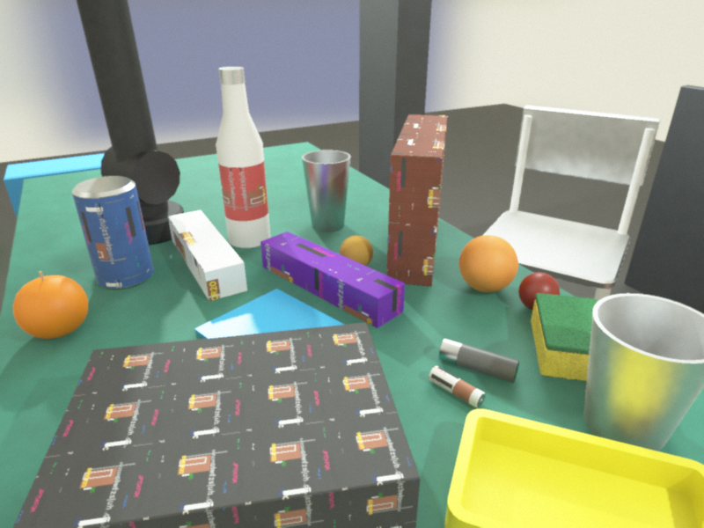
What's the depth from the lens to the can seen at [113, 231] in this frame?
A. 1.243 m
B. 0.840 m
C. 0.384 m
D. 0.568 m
D.

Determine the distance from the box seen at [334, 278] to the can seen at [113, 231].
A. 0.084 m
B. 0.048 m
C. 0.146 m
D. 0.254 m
D.

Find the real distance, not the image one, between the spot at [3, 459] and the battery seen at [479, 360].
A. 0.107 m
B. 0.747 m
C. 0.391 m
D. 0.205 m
C.

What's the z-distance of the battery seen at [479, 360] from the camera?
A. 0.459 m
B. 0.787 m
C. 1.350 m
A.

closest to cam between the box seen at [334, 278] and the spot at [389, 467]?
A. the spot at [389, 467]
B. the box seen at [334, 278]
A.

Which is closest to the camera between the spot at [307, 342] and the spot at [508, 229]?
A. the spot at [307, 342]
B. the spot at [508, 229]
A.

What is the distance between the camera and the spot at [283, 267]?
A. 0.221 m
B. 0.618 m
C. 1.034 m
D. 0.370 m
B.

